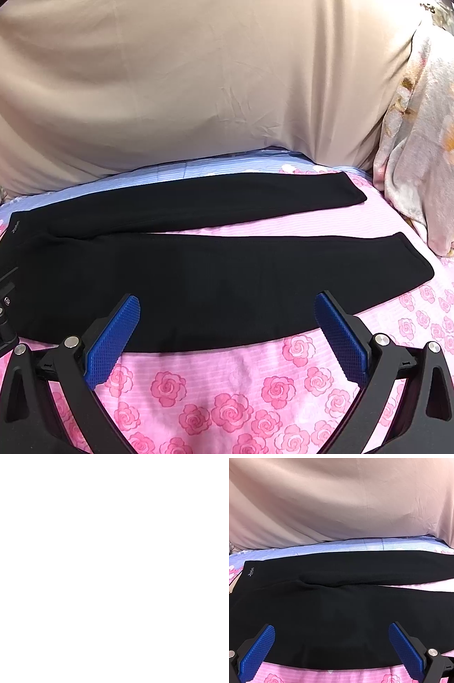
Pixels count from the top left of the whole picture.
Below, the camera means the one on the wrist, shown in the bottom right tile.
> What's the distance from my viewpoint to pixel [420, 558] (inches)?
16.6 inches or so.
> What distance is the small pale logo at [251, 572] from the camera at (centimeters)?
Maybe 40.9 centimeters.
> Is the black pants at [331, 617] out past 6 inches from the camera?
Yes.
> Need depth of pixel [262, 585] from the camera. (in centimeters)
About 34.9 centimeters.
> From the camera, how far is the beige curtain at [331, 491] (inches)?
Roughly 13.9 inches.
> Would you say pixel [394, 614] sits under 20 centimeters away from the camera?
No.
